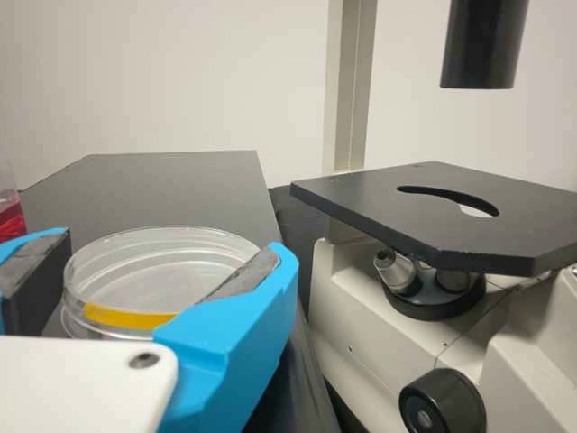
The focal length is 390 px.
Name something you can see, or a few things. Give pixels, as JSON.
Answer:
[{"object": "dish", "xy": [152, 270]}]

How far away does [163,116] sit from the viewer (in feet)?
3.297

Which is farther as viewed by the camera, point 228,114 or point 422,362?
point 228,114

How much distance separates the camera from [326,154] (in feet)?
1.327

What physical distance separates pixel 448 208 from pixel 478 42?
10.7 centimetres

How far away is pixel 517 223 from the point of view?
0.811 ft

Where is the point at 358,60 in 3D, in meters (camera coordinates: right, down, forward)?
(0.066, -0.147, 0.375)

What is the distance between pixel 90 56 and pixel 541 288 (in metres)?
1.036

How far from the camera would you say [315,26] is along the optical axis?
96.0 centimetres

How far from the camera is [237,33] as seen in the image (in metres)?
0.952

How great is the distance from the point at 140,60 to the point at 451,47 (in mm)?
875

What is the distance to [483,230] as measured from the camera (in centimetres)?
23.5

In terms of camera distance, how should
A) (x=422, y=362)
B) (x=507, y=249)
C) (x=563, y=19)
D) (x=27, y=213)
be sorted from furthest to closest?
(x=563, y=19) → (x=27, y=213) → (x=422, y=362) → (x=507, y=249)

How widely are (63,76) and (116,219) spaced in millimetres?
821

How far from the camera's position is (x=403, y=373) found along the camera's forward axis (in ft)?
0.971

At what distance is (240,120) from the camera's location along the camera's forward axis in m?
1.022

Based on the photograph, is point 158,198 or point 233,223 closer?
point 233,223

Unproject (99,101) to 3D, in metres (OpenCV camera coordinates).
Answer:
(-0.469, -0.282, 0.982)
